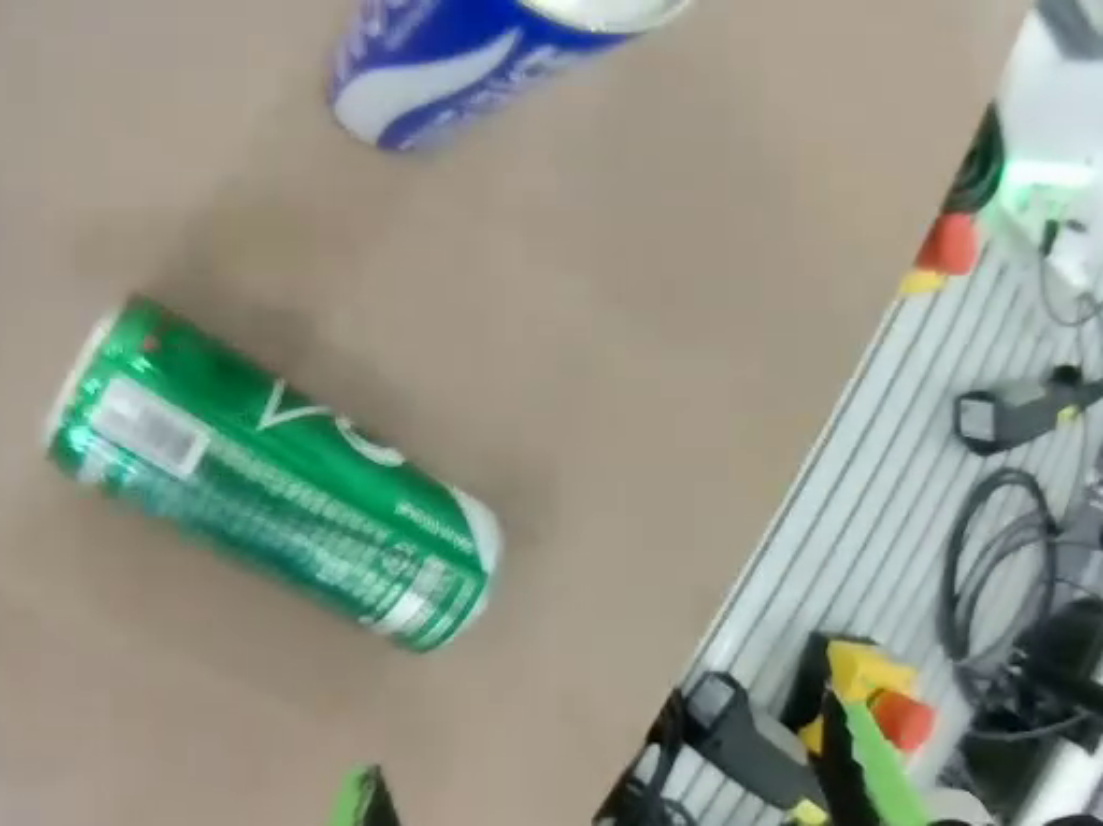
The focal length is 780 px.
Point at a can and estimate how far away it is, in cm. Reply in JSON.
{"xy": [166, 420], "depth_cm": 17.5}
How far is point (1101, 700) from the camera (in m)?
0.455
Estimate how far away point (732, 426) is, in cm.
31.5
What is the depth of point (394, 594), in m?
0.218
